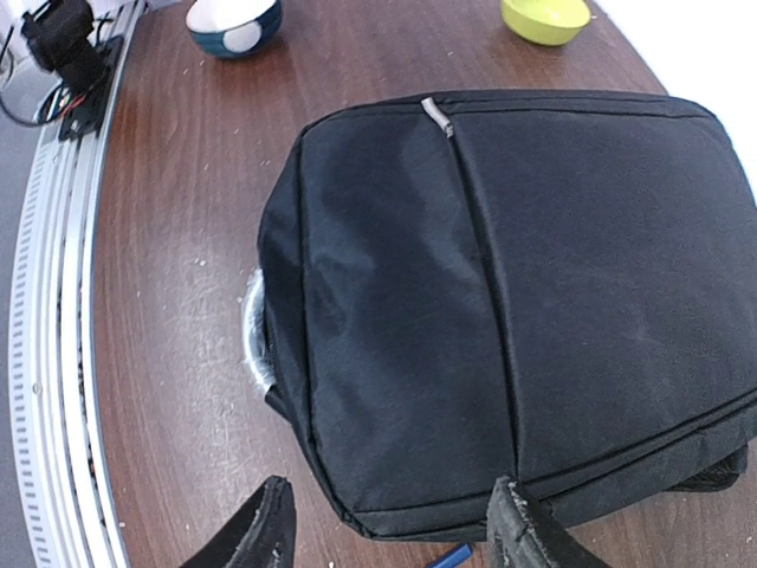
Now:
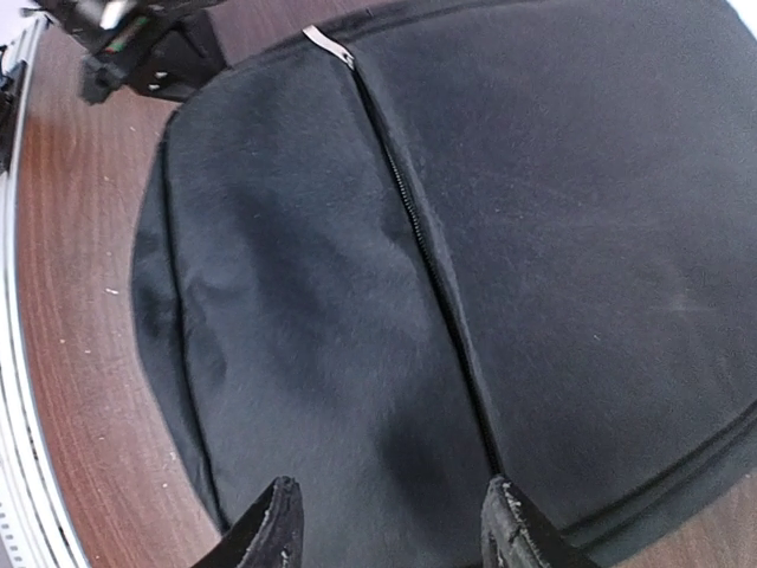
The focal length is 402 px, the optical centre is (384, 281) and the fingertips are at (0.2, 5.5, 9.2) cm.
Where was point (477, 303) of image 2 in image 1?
[517, 308]
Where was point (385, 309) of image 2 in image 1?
[457, 302]
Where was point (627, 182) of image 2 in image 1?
[618, 254]
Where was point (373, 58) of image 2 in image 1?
[467, 135]
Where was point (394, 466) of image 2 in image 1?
[449, 402]
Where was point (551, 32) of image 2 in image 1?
[590, 144]
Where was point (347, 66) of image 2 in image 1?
[446, 135]
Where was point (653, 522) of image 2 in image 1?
[609, 487]
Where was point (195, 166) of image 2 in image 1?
[329, 176]
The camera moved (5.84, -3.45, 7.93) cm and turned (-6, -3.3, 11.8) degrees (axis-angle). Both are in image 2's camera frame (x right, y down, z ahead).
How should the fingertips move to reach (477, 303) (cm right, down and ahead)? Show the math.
Match in image 1: (517, 308)
Lens distortion: small
Corrected for the turn = (517, 308) rotated by (6, 3.3, -11.8) degrees = (542, 235)
Shift in y = 235 - 303 = -68 px
Pixels from centre = 235 - 281 = -46 px
Depth = (focal length * move down - pixels from centre * move ahead) / shift = (402 * (-3.45) - (-46) * 7.93) / (-68) = (-1386.9 - (-364.78)) / (-68) = -1022.12 / (-68) = 15.0 cm
Right of the camera = (x - centre x) * depth / focal length = (477 - 384) * 15.0 / 402 = 3.5 cm
Down from the camera = (y - centre y) * depth / focal length = (303 - 281) * 15.0 / 402 = 0.8 cm
Offset = (right, down, depth) - fingertips = (3.5, 0.8, 15.0) - (0.2, 5.5, 9.2) = (3.3, -4.7, 5.8) cm
Between the fingers? no
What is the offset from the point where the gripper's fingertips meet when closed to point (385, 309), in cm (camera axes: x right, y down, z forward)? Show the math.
Match in image 1: (457, 302)
Lens distortion: small
Corrected for the turn = (457, 302) rotated by (6, 3.3, -11.8) degrees = (480, 242)
Shift in x = 480 - 385 = 95 px
Pixels from centre = 480 - 384 = 96 px
Depth = (focal length * move right - pixels from centre * move ahead) / shift = (402 * 5.84 - 96 * 7.93) / 95 = (2347.68 - 761.28) / 95 = 1586.4 / 95 = 16.7 cm
Right of the camera = (x - centre x) * depth / focal length = (385 - 384) * 16.7 / 402 = 0.0 cm
Down from the camera = (y - centre y) * depth / focal length = (309 - 281) * 16.7 / 402 = 1.2 cm
Offset = (right, down, depth) - fingertips = (0.0, 1.2, 16.7) - (0.2, 5.5, 9.2) = (-0.2, -4.3, 7.5) cm
Between the fingers? no
